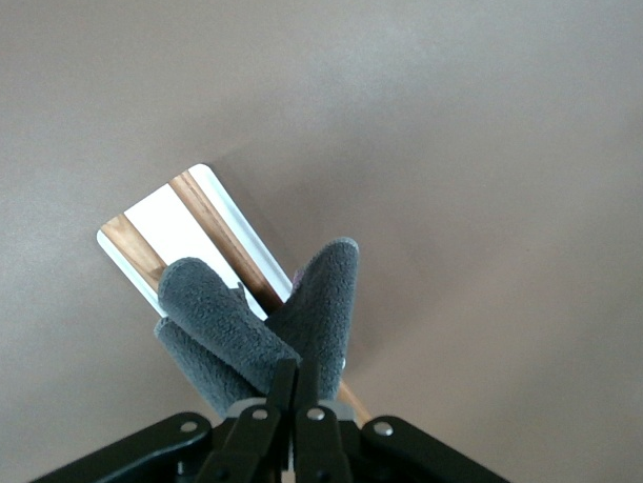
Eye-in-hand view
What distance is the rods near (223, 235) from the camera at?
Somewhere near 26.0 cm.

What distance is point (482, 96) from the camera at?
Somewhere near 43.8 cm.

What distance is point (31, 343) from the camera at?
Somewhere near 32.1 cm.

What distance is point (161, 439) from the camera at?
Somewhere near 10.6 cm.

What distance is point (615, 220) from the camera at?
Somewhere near 53.3 cm.

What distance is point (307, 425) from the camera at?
Somewhere near 11.4 cm.

